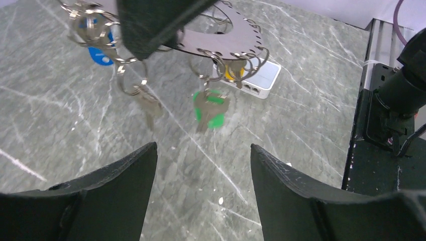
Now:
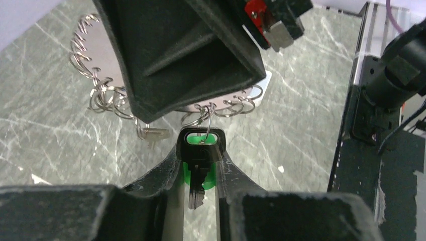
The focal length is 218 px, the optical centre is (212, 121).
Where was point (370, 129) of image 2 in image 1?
[385, 133]
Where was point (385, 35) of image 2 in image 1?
[392, 50]
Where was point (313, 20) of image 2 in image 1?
[321, 27]
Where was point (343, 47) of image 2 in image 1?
[352, 55]
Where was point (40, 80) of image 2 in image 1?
[24, 47]
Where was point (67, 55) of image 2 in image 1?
[60, 27]
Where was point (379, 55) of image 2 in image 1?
[388, 66]
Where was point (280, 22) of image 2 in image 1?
moved
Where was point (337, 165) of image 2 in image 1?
[351, 167]
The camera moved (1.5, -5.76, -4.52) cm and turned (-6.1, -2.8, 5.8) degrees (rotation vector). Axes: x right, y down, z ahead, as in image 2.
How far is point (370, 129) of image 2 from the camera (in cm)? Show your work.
In image 1: (385, 133)
Lens distortion: small
Corrected for the turn = (385, 133) rotated by (6.1, 2.8, -5.8) degrees = (403, 91)
Parallax in y = 91 - 129 = -38 px
Pixels from centre = 91 - 121 = -30 px
Depth = (focal length * move down - pixels from centre * move ahead) / parallax = (218 * (-5.76) - (-30) * (-4.52)) / (-38) = (-1255.68 - 135.6) / (-38) = -1391.28 / (-38) = 36.6 cm
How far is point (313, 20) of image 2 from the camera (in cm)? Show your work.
In image 1: (321, 27)
Lens distortion: small
Corrected for the turn = (321, 27) rotated by (6.1, 2.8, -5.8) degrees = (329, -17)
Parallax in y = -17 - 20 = -37 px
Pixels from centre = -17 - 121 = -138 px
Depth = (focal length * move down - pixels from centre * move ahead) / parallax = (218 * (-5.76) - (-138) * (-4.52)) / (-37) = (-1255.68 - 623.76) / (-37) = -1879.44 / (-37) = 50.8 cm
